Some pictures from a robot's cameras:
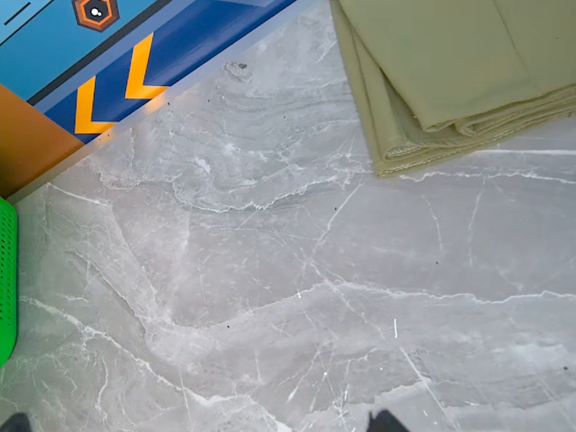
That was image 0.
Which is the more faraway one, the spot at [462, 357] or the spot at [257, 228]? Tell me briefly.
The spot at [257, 228] is the farther one.
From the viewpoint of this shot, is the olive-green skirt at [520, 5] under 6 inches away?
no
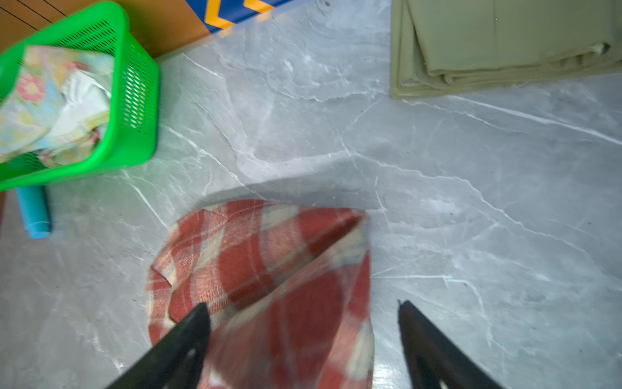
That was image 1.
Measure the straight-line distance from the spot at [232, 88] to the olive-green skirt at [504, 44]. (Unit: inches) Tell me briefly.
Best guess: 14.5 inches.
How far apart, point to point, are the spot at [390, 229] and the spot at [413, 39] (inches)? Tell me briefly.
8.8 inches or so.
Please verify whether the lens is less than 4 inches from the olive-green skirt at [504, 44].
no
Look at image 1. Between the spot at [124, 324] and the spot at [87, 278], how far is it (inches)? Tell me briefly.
4.8 inches or so.
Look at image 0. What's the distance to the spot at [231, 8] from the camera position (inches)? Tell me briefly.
17.4 inches, roughly.
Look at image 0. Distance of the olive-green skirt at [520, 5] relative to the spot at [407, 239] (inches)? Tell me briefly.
About 7.0 inches.
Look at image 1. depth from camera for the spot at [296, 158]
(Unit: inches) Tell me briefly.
Estimated at 12.5 inches.
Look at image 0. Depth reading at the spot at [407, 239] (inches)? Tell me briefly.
It's about 13.0 inches away.
